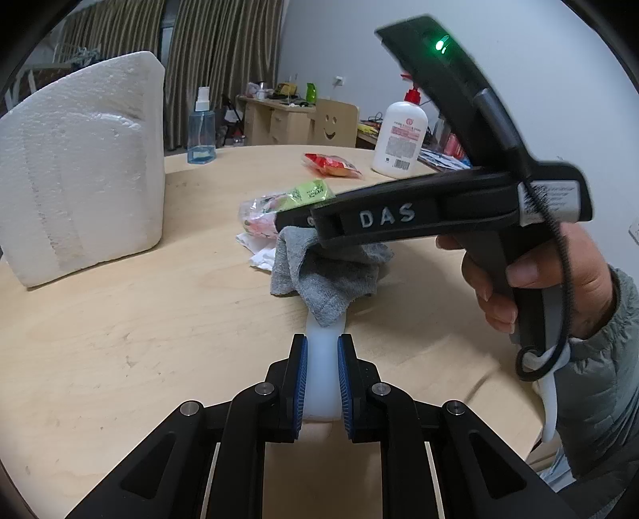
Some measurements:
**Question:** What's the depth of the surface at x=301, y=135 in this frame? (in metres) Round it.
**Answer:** 1.44 m

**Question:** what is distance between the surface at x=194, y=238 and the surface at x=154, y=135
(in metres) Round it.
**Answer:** 0.10 m

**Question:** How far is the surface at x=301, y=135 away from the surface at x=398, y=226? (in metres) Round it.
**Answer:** 1.65 m

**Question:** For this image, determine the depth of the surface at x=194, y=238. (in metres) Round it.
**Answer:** 0.19 m

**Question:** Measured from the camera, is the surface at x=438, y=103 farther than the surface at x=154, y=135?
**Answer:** No

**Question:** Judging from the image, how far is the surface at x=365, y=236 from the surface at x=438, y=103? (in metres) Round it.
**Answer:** 0.06 m

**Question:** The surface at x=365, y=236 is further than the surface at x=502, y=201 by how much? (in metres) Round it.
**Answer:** 0.03 m

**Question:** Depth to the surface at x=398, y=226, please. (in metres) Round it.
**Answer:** 0.09 m

